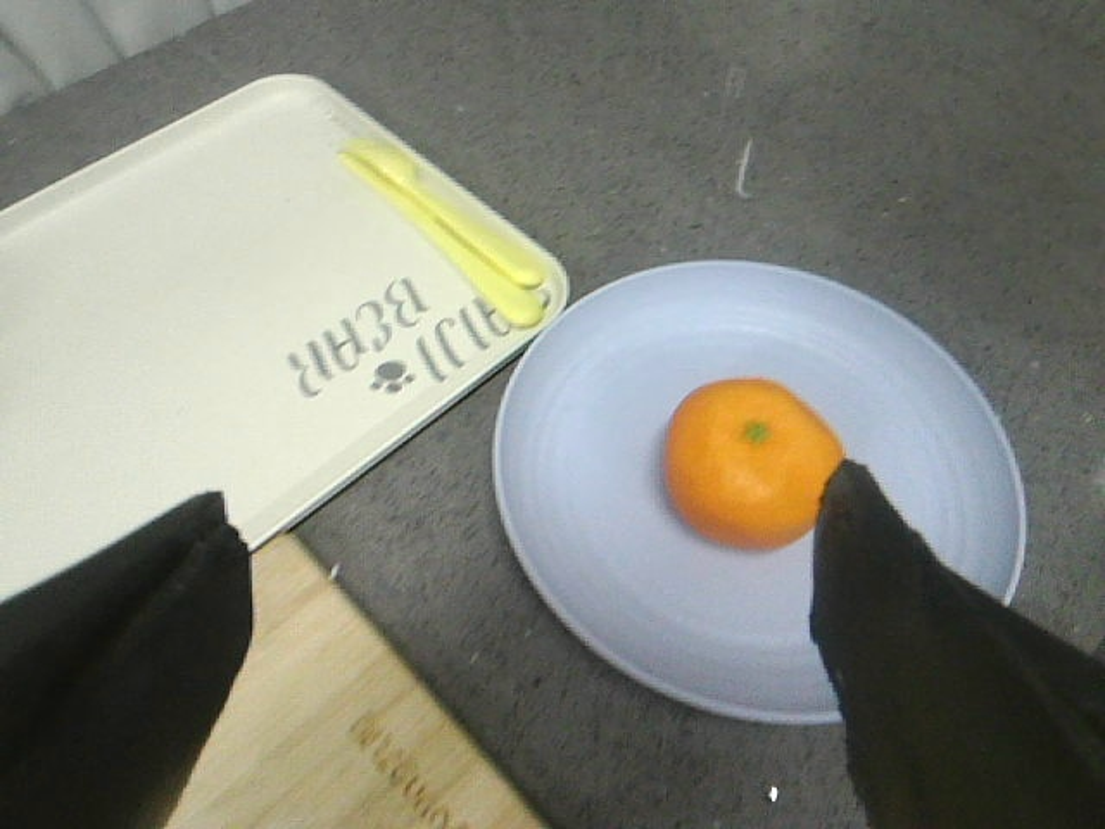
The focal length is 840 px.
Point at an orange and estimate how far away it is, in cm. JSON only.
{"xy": [750, 456], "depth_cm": 33.4}
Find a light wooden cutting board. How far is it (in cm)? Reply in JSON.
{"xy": [332, 734], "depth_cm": 32.2}
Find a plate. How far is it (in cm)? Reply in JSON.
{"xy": [703, 620], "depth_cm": 35.4}
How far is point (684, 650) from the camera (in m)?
0.343
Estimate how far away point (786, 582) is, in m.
0.363
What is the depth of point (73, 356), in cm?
43.6
